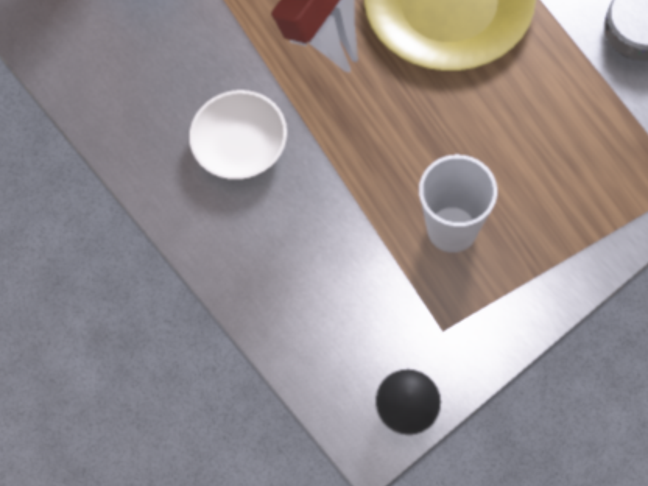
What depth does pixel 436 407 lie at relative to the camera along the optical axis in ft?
3.75

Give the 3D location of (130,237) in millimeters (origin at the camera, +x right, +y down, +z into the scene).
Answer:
(-329, -9, 1954)

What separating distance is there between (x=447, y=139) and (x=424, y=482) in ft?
2.28

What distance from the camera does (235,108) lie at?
4.292ft

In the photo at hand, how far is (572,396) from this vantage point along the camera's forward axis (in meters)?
1.83

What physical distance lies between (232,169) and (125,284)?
2.287 ft

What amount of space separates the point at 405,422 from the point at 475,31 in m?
0.47

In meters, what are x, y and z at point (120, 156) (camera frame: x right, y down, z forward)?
(-0.231, -0.098, 1.305)

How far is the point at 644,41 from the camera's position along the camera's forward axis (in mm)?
1282

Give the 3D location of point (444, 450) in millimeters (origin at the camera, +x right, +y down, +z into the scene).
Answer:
(186, 320, 1807)

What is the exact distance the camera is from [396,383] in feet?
3.73

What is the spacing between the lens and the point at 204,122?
1.30m

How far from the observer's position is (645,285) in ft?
6.17

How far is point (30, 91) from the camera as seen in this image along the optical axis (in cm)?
134.1

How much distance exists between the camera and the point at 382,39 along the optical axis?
4.333ft
